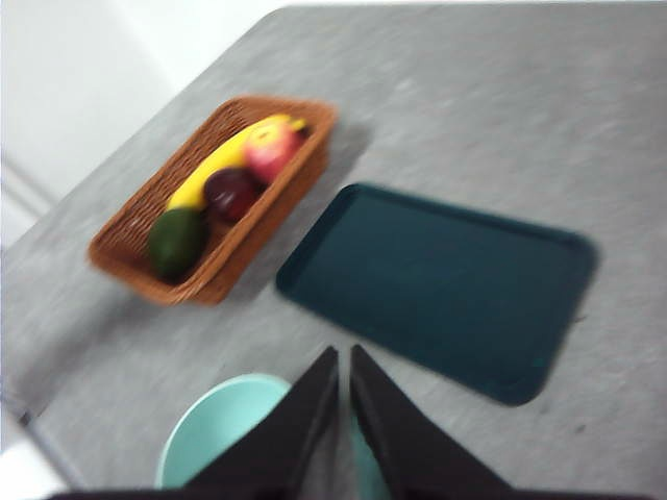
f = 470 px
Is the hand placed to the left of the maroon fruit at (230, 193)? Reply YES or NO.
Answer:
NO.
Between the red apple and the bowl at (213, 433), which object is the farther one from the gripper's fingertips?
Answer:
red apple
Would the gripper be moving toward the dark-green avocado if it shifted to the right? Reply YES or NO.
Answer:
NO.
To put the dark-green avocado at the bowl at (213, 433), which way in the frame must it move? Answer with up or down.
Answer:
down
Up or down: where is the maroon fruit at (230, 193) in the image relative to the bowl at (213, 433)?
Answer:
up
